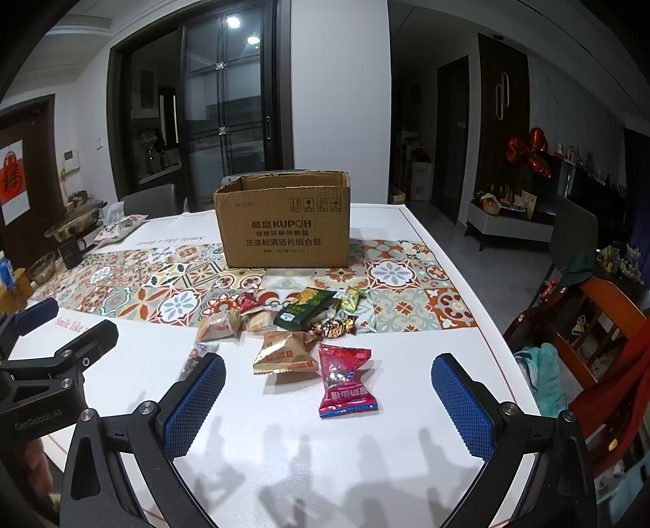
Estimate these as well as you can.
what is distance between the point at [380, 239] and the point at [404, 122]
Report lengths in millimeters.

3994 millimeters

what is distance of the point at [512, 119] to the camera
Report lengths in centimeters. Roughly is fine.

162 centimeters

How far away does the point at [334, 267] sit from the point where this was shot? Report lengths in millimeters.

461 millimeters

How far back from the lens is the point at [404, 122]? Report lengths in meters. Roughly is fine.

3.44 meters

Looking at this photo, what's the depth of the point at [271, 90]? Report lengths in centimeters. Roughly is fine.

123 centimeters

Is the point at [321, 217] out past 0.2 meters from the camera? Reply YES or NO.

YES

